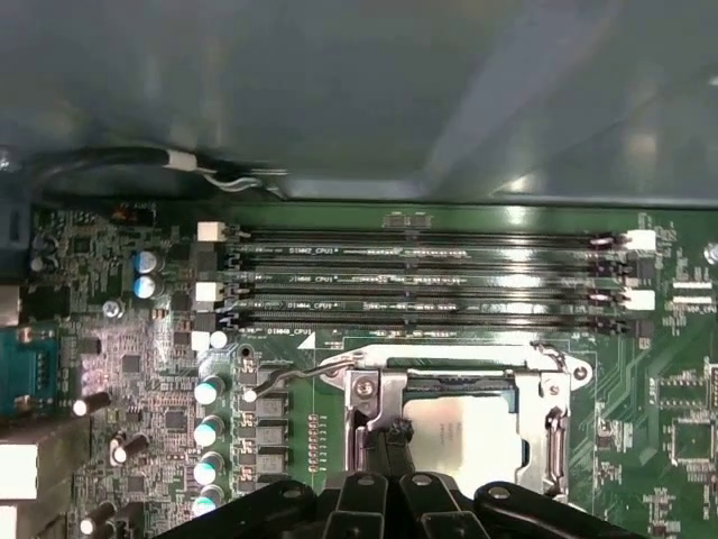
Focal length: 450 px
Query: distance from camera to the socket at 550,417? Answer in a sentence.
Result: Relative to the camera, the socket at 550,417 sits at a depth of 0.164 metres.
Query: I'm trying to figure out if the spot at pixel 438,506 or the green board at 113,338 is closer to the camera. Which? Answer in a sentence.
Result: The nearer to the camera, of the spot at pixel 438,506 and the green board at 113,338, is the spot at pixel 438,506.
Query: Please tell me the depth of the spot at pixel 152,142 as seen from the camera. Answer in a sentence.
Result: From where the picture was taken, the spot at pixel 152,142 is about 0.112 metres away.
